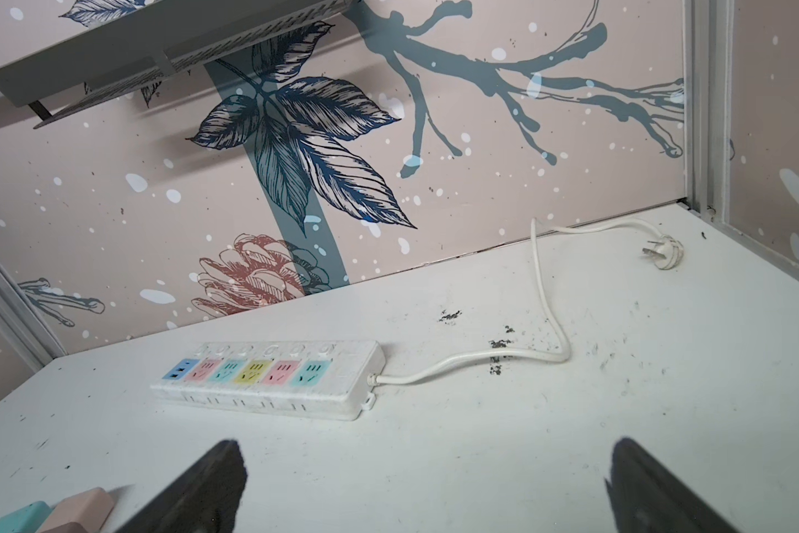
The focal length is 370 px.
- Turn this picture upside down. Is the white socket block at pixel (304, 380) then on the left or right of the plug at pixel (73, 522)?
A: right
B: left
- B
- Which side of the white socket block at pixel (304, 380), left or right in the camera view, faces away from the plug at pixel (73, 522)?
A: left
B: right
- B
